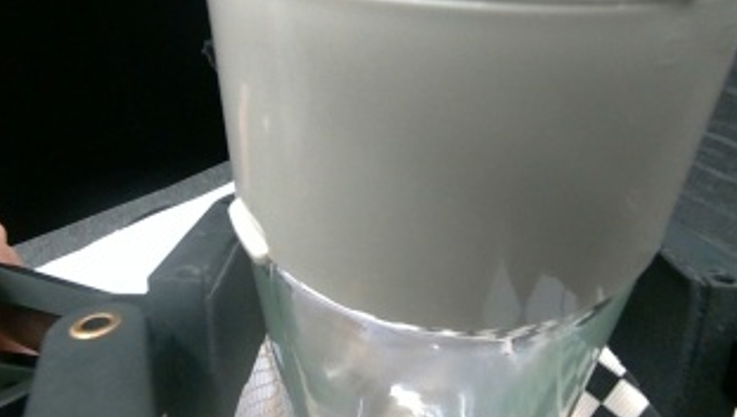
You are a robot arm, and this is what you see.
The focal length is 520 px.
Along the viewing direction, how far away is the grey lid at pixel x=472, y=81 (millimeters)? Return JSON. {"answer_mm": 46}
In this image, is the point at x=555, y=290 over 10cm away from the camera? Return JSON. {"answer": false}
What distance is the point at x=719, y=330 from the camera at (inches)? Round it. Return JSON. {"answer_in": 3}
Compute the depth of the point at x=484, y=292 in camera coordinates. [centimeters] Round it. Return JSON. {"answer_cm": 6}
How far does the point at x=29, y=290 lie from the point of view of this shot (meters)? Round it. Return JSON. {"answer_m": 0.12}
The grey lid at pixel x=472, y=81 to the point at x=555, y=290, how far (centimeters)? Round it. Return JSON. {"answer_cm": 3}
